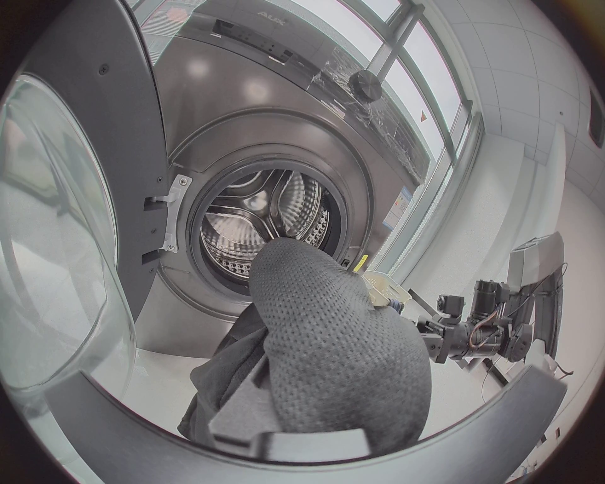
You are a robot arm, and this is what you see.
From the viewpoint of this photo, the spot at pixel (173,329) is 30.2 centimetres away.
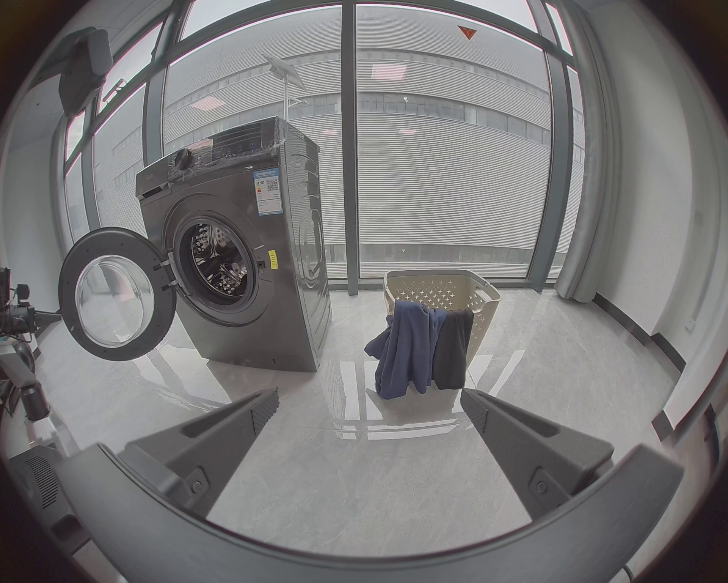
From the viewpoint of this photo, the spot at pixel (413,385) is 68.8 centimetres away.
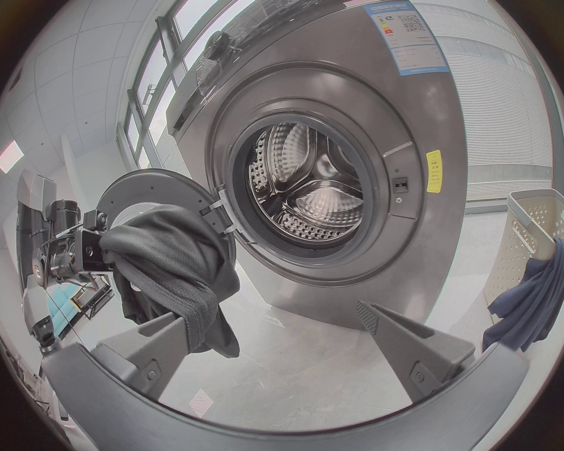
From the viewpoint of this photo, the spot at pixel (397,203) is 19.0 centimetres away.
